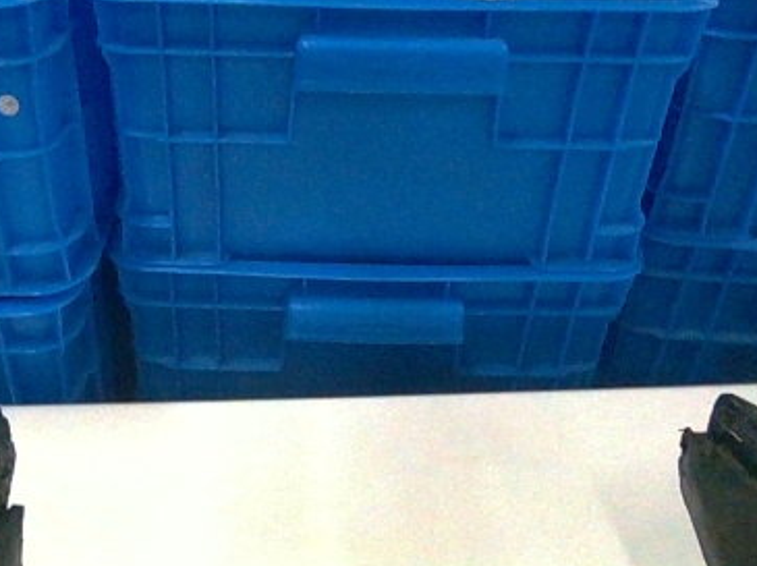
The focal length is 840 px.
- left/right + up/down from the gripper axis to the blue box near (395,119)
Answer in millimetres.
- It's 50 mm right and 102 mm down in the gripper's frame.
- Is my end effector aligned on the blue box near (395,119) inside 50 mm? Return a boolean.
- false
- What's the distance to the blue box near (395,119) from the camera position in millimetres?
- It's about 434 mm away.
